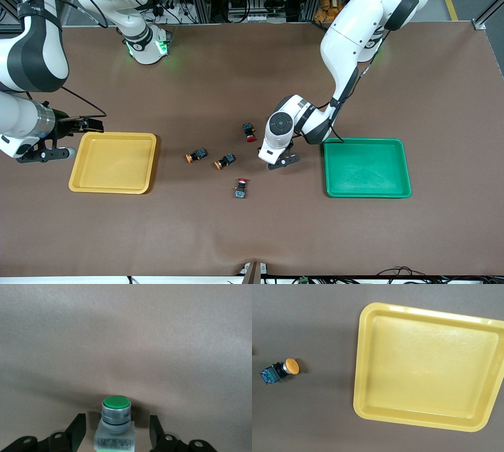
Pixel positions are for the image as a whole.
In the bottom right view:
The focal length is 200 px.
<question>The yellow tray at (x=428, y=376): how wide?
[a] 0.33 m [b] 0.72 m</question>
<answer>a</answer>
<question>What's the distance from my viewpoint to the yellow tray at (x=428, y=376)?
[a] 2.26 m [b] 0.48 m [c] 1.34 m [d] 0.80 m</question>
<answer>b</answer>
